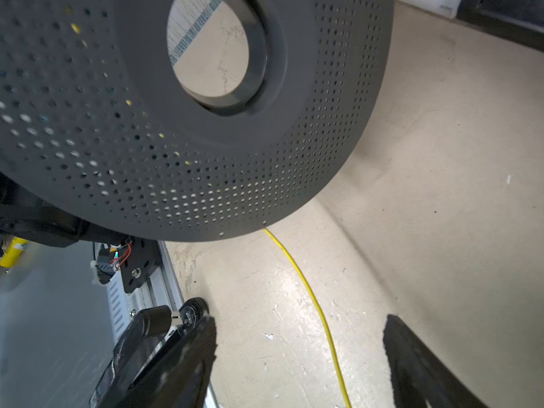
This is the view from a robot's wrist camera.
Looking down the gripper's axis, the fingertips are behind the grey perforated plastic spool by 33 millimetres.
To face the grey perforated plastic spool head-on, the hand should translate 81 millimetres to the left and 70 millimetres up.
